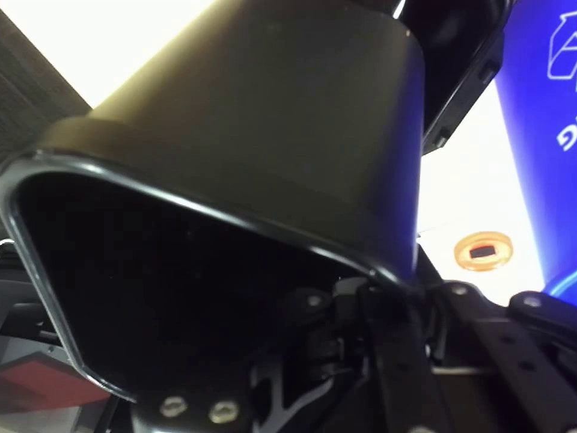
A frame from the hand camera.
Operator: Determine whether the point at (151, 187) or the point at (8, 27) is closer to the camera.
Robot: The point at (151, 187).
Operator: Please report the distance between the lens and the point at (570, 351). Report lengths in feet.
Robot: About 0.3 ft.
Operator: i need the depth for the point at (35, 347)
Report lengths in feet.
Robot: About 5.8 ft.
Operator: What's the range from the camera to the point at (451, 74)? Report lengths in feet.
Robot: About 1.0 ft.
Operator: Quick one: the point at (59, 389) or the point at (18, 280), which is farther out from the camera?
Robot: The point at (59, 389).
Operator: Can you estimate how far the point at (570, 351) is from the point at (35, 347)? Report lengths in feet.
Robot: About 6.6 ft.
